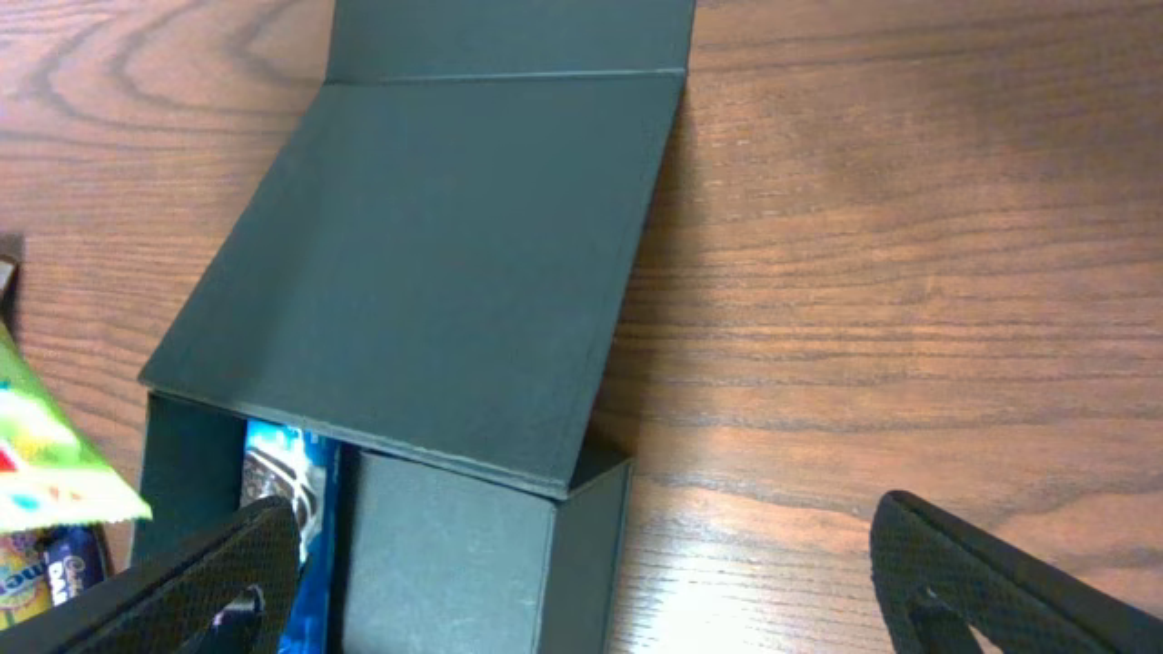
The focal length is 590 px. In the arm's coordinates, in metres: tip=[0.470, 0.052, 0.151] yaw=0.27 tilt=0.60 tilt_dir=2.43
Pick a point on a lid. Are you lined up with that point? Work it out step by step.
Lid: at (397, 318)
Going straight down, the gripper lands at: (714, 432)
Error right in the image ≈ -0.111 m
Error up in the image ≈ 0.045 m
Image right, in the arm's axes = (cos(yaw), sin(yaw)) = (cos(0.27), sin(0.27)) = (0.964, 0.267)
Image up, in the arm's axes = (-sin(yaw), cos(yaw)) = (-0.267, 0.964)
Move = error right · image right + error up · image up = -0.111 · (0.964, 0.267) + 0.045 · (-0.267, 0.964) = (-0.119, 0.014) m
Goal = tip + move = (0.470, 0.052) + (-0.119, 0.014) = (0.351, 0.066) m
Length of the move = √((-0.119)² + 0.014²) = 0.120 m
Lined up (within 0.02 m)? 0.120 ≥ 0.02, so no
